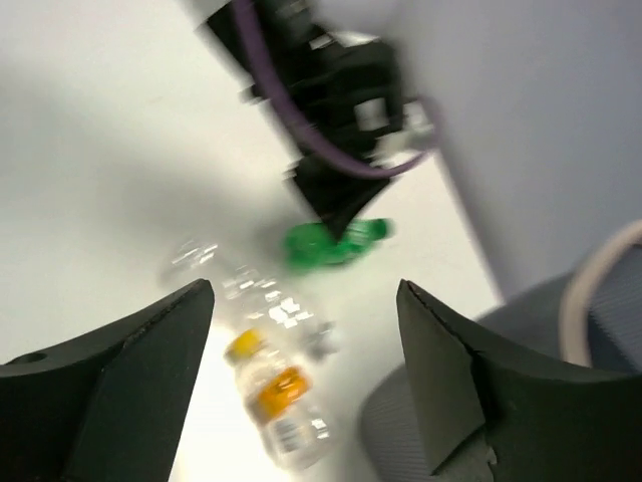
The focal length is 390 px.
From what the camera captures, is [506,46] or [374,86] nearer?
[374,86]

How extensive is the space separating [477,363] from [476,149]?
27.42 inches

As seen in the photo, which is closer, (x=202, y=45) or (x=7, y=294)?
(x=7, y=294)

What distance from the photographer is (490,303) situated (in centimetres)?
61.9

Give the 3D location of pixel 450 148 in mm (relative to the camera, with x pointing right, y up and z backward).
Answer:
(248, 189, -751)

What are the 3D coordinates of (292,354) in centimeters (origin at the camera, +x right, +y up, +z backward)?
(-3.4, -12.7, -46.2)

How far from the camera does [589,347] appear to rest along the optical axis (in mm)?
413

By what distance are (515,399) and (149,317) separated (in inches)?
3.46

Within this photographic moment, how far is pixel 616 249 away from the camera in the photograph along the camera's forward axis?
0.913ft

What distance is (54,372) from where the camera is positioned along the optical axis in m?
0.07

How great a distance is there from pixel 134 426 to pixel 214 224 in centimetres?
43.1

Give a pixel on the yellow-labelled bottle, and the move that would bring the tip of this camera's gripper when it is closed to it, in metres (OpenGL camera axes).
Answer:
(279, 400), offset (-0.035, -0.134, -0.237)

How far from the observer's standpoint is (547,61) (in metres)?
0.57

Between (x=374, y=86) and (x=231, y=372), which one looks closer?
(x=374, y=86)

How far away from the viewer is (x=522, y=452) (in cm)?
6.3

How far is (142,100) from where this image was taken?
555 mm

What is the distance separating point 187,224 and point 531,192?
1.678 feet

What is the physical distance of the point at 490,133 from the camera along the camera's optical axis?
67.0 centimetres
